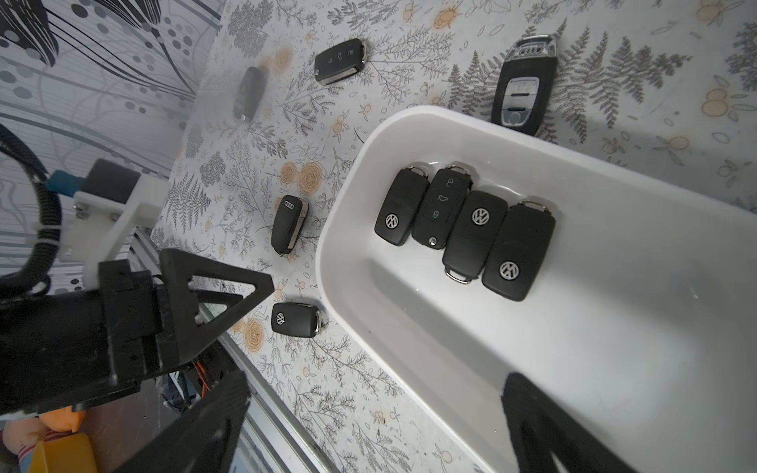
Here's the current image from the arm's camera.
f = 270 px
Q: what is distance of the grey fern-printed table cover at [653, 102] to the camera
Answer in mm. A rough figure will do. Digits only.
A: 177
Q: How far must the end effector move forward until its tips are level with the black car key at [521, 242] in mm? A rough figure will do. Digits only.
A: 106
Q: The black car key at [521, 242] is the target. How far do I shift sideways and vertically to align in mm? A rough figure will do. Digits only. Positive means right and up.
A: +103, +0
Q: Does the grey fern-printed table cover lie on the left-hand or right-hand side of the gripper?
A: right
